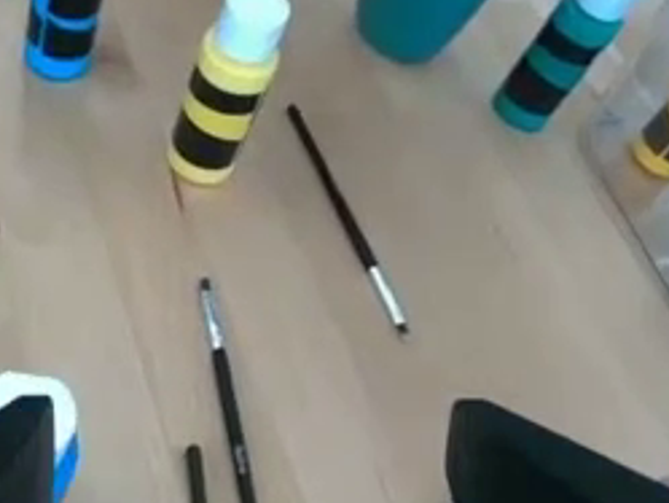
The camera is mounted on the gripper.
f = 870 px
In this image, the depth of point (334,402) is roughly 37.7 centimeters.
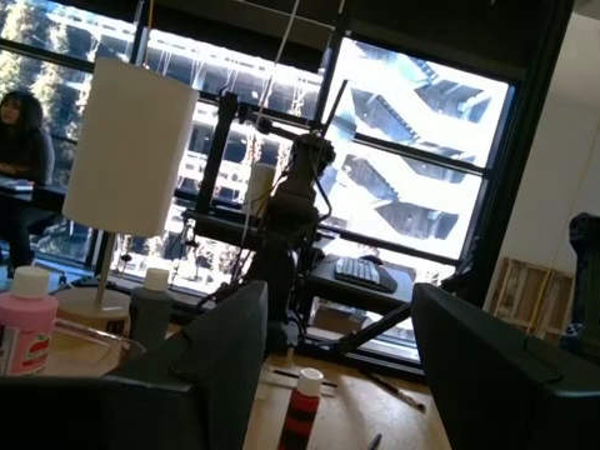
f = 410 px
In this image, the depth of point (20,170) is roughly 251.7 centimeters.
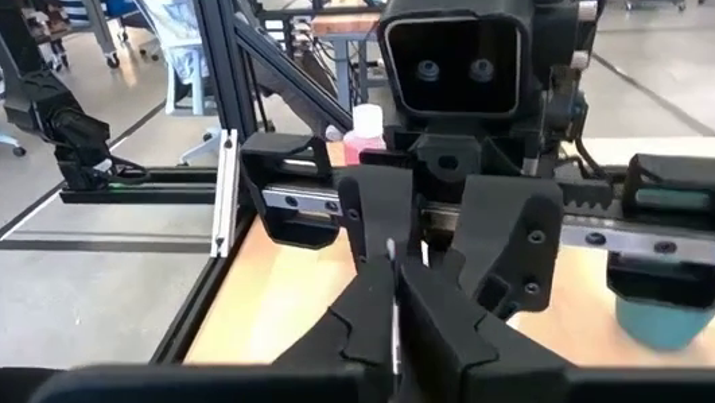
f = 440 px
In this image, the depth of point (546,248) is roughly 14.3 centimeters.
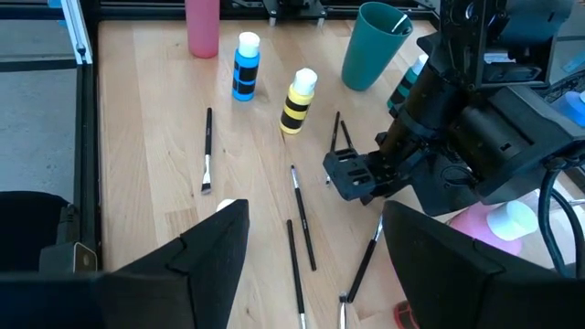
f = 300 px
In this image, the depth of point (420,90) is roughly 25.8 centimeters.
